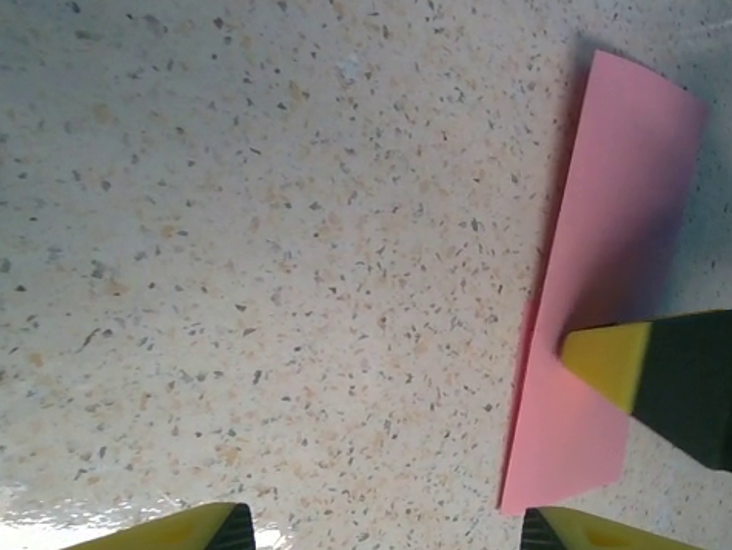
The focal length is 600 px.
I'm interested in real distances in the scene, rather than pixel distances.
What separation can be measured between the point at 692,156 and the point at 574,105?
0.327ft

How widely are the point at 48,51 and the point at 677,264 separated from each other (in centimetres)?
29.2

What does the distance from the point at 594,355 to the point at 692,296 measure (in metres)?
0.126

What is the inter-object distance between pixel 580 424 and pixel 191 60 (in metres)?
0.226

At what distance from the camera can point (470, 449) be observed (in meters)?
0.235

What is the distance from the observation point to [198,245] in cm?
16.3

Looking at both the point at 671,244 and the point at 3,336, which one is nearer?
the point at 3,336

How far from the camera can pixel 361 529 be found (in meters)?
0.208

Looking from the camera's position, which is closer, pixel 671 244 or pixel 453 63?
pixel 453 63

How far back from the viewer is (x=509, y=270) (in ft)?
0.771

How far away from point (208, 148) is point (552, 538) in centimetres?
12.9

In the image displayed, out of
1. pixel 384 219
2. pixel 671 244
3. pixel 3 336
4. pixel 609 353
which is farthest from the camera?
pixel 671 244

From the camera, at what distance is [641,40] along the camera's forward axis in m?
0.266

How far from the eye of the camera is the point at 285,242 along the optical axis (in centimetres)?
17.8

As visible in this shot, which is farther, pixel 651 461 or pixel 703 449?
pixel 651 461

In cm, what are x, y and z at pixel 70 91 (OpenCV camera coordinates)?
(-6.8, -4.2, 14.2)

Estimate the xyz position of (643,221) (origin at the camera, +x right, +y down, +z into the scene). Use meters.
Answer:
(0.133, -0.026, 0.285)

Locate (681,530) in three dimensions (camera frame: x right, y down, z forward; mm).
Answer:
(196, 158, 355)

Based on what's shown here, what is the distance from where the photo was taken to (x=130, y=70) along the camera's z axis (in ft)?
0.489

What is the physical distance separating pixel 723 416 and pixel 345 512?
13.4 cm

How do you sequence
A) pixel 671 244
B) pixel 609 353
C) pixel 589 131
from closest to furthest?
pixel 609 353 → pixel 589 131 → pixel 671 244

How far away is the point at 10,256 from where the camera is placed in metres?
0.138

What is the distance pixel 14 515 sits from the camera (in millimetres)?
144
